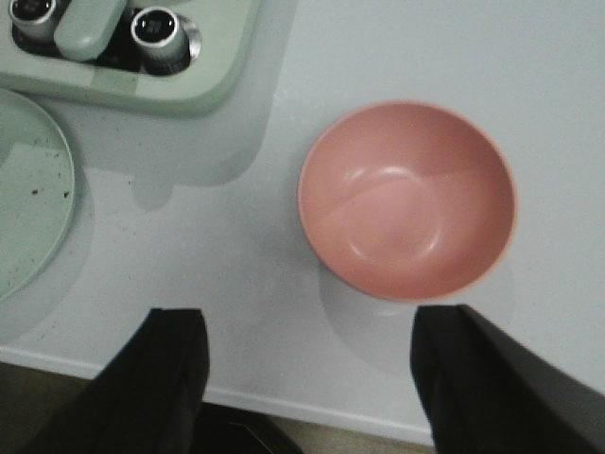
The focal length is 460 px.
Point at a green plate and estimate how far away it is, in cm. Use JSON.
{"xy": [36, 165], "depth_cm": 35.8}
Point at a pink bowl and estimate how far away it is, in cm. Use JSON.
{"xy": [408, 207], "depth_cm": 33.6}
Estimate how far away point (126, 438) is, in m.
0.071
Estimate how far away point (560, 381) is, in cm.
7.7
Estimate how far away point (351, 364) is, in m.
0.320
